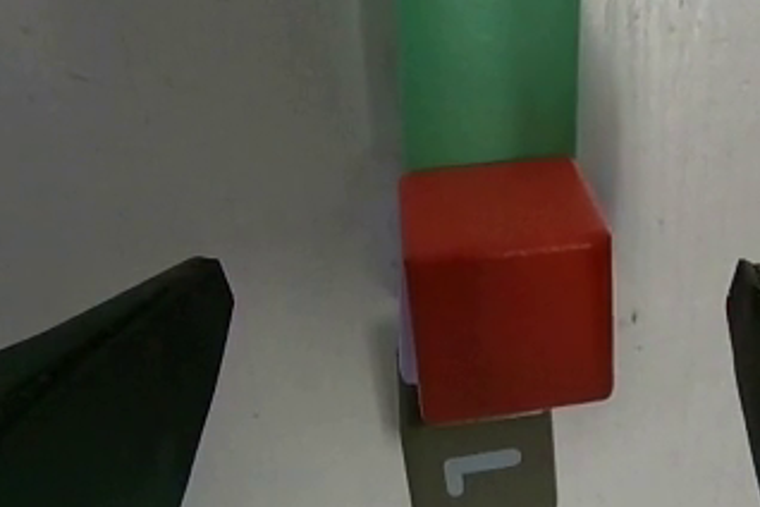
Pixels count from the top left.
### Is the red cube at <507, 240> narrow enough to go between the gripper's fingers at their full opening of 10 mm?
no

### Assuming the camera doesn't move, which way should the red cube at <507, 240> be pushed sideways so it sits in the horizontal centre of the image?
left

